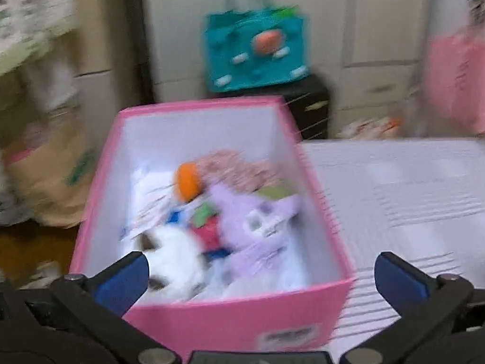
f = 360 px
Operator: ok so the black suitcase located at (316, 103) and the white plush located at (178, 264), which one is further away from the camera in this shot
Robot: black suitcase
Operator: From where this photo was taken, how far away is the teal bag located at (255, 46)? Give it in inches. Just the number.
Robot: 36.7
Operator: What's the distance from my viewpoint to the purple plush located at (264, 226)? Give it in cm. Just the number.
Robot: 33.3
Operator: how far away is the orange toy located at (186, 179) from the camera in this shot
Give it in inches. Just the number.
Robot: 17.2
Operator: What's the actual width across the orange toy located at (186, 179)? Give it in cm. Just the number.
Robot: 3.9
